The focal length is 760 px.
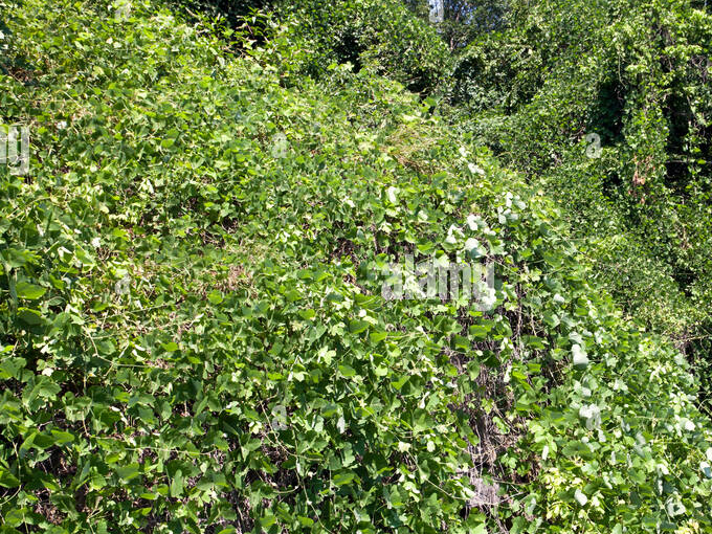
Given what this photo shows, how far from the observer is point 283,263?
3.62 metres

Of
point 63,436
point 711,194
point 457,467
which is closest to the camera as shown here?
point 63,436

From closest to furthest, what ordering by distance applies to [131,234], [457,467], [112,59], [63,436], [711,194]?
[63,436] < [457,467] < [131,234] < [112,59] < [711,194]

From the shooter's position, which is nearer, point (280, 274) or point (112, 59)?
point (280, 274)

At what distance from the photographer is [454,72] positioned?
15.5m

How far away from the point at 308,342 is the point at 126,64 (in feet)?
11.7

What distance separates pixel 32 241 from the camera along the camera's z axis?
2.84 meters

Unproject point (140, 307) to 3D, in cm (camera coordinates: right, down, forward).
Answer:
(-85, 17, 315)

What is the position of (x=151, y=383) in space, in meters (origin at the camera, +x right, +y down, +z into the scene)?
(-0.72, 0.42, 2.76)

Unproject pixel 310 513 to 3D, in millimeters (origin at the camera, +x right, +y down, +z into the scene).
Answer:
(-169, 929, 2827)

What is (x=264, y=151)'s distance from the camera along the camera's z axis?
521 cm

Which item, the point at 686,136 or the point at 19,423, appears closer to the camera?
the point at 19,423

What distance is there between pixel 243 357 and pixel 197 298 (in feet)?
1.80

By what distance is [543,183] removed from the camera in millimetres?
9564

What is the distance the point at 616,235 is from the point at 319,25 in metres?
7.14

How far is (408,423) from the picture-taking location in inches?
117

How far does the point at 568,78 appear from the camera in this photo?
41.0 ft

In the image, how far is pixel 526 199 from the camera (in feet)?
15.3

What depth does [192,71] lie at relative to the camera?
18.9 feet

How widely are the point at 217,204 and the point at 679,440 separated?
2.89 metres

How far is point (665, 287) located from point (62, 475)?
8.24 meters

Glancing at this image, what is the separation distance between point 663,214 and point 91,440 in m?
9.43

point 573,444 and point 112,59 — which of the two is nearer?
point 573,444
